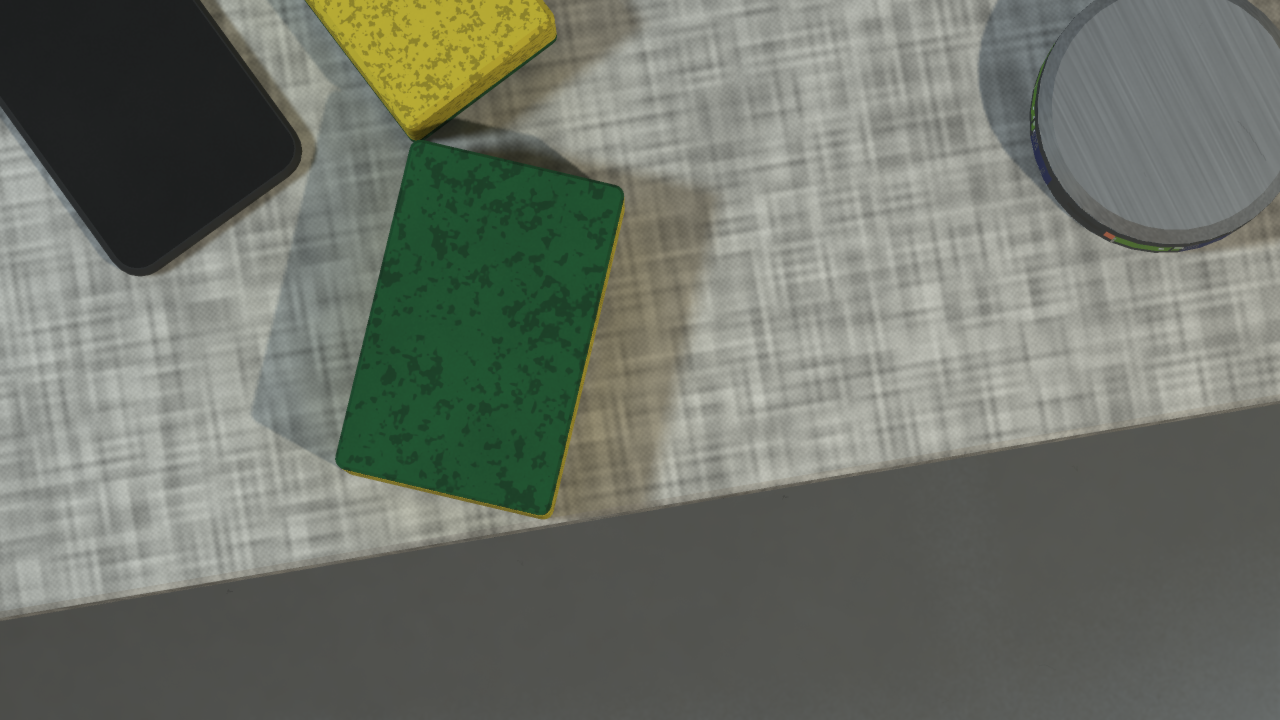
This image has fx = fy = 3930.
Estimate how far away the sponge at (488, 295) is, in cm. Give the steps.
True span ≈ 10.7 cm
Opposite edges: (441, 495), (520, 163)
Span in the image = √((520 − 441)² + (495 − 163)²) = 341 px
Distance from the camera = focal length × true span ÷ span in the image = 3930 × 10.7 ÷ 341 = 123.3 cm
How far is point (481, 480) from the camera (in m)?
1.222
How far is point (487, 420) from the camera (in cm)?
122.3
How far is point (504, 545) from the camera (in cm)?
217.7
